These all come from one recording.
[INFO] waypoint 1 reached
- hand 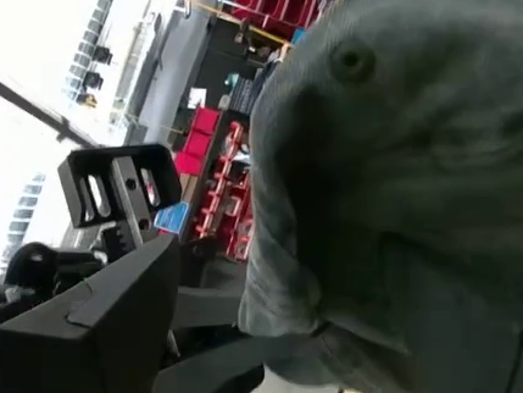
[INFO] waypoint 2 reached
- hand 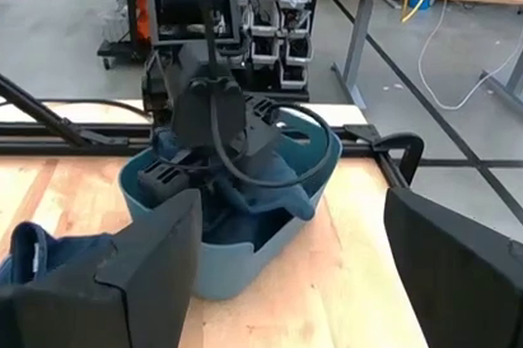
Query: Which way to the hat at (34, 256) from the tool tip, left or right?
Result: left
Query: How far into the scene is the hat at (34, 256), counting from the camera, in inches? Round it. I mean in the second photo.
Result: 17
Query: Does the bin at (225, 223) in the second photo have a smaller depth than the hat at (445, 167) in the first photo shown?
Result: No.
